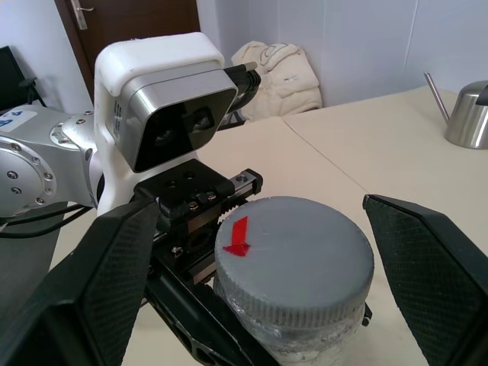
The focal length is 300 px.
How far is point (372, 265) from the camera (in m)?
0.09
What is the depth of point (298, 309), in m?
0.07
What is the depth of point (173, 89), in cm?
10.0
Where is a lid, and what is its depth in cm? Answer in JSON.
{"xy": [295, 266], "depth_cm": 8.1}
